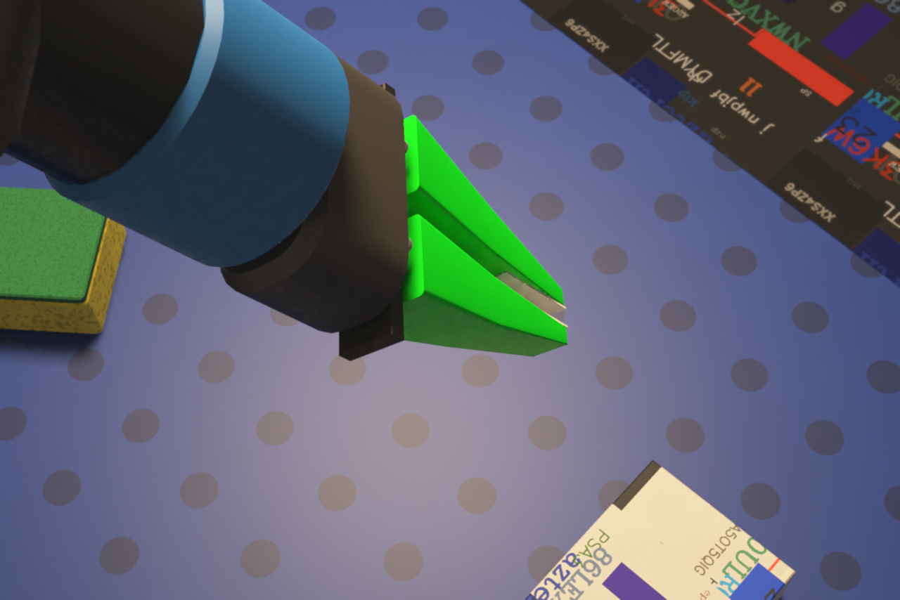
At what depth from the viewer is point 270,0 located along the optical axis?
2.881ft

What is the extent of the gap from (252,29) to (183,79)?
0.081 feet

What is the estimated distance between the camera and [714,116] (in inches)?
66.10

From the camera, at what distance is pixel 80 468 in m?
0.711

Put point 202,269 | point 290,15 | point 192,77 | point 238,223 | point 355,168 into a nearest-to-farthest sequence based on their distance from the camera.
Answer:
point 192,77 → point 238,223 → point 355,168 → point 202,269 → point 290,15

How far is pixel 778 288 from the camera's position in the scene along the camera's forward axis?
2.472ft

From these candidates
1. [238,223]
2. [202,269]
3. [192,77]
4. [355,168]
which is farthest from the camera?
[202,269]

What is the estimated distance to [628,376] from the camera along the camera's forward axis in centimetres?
72.8

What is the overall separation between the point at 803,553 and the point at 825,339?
0.416 feet

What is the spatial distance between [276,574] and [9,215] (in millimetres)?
256

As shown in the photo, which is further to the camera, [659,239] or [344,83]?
[659,239]

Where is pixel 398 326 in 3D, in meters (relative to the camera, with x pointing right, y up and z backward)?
(-0.015, -0.008, -0.379)

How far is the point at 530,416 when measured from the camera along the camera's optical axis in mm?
718

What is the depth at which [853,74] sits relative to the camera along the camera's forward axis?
5.595 feet

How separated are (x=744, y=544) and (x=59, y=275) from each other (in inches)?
15.30

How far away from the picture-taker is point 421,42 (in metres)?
0.855

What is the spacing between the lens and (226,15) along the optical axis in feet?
1.046

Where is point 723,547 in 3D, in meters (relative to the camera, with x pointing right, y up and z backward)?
(0.132, -0.119, -0.639)

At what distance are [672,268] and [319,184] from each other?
45.0 cm

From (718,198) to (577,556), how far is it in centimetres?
25.5

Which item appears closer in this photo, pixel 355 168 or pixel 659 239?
pixel 355 168

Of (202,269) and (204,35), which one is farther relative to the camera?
(202,269)

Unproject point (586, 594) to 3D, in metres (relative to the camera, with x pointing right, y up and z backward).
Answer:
(0.064, -0.140, -0.629)
